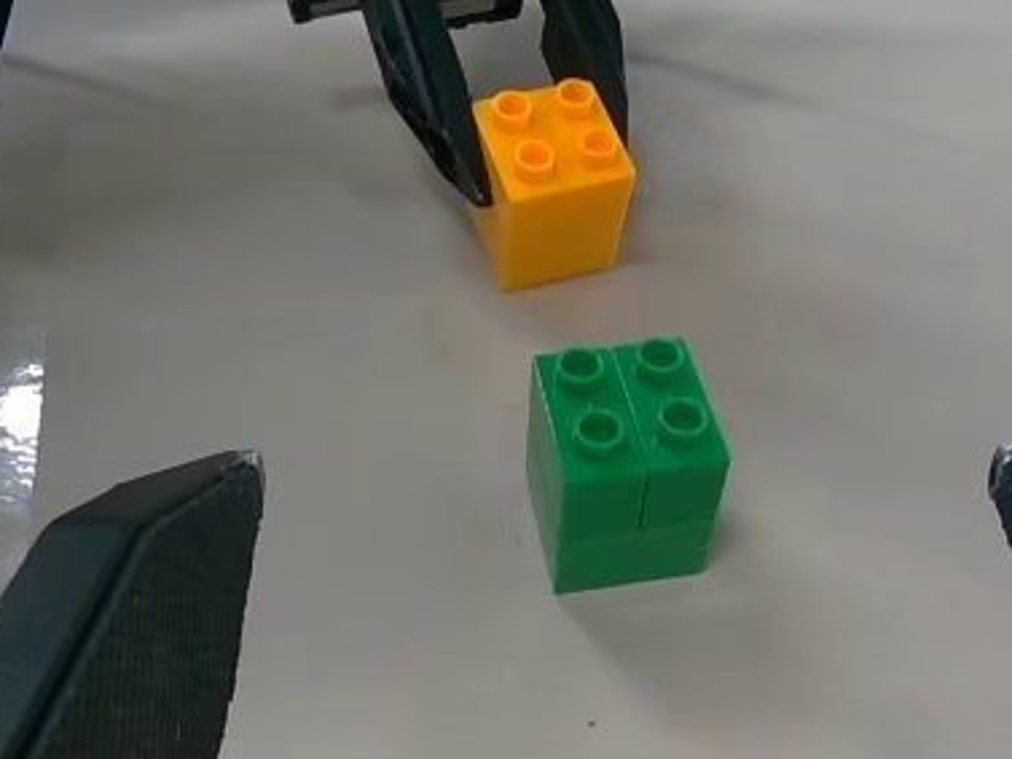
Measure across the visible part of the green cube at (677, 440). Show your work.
True size ≈ 3.4 cm
Endpoints: (662, 340), (689, 520)
Size in pixels = √((689 − 662)² + (520 − 340)²) = 182 px
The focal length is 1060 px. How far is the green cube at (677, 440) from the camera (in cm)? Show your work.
Distance from the camera = focal length × true size ÷ size in pixels = 1060 × 3.4 ÷ 182 = 19.8 cm
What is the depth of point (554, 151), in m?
0.25
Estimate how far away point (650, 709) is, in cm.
19.7
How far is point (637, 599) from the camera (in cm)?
21.1
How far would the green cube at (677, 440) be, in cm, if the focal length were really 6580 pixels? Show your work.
Distance from the camera = focal length × true size ÷ size in pixels = 6580 × 3.4 ÷ 182 = 122.9 cm
